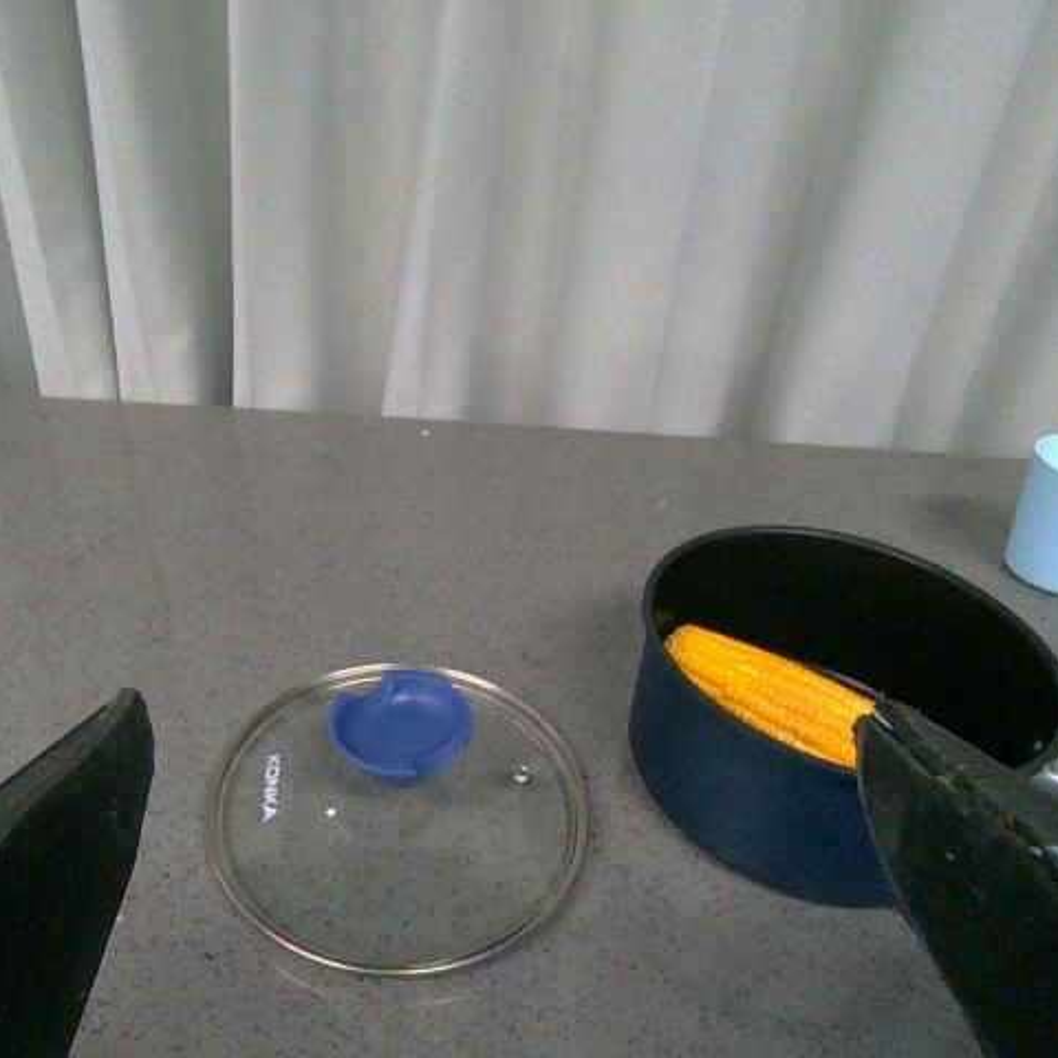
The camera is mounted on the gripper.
what depth is the pot at (865, 611) at
1) 0.25 m
2) 0.44 m
2
Would the lid at (400, 825) make it through a 0.3 m-wide passage?
1) Yes
2) No
1
what is distance between the pot at (865, 611) and the lid at (400, 825)
1) 0.07 m
2) 0.16 m
3) 0.26 m
4) 0.10 m
3
